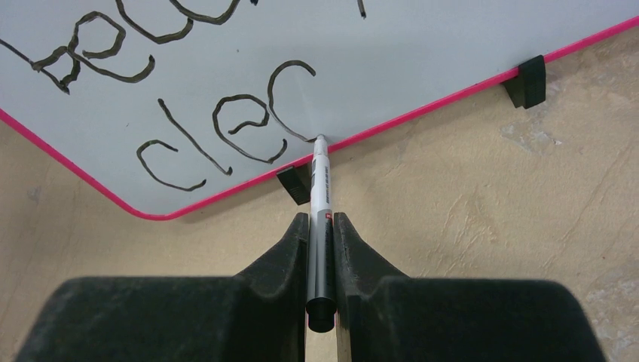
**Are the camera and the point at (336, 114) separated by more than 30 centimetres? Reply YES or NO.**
NO.

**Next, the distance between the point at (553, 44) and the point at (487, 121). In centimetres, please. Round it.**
The distance is about 6 centimetres.

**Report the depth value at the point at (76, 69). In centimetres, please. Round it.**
About 16 centimetres from the camera.

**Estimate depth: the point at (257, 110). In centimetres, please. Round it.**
It's roughly 19 centimetres from the lens.

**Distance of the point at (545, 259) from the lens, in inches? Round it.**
The depth is 8 inches.

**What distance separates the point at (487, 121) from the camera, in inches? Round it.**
The camera is 9 inches from the point at (487, 121).

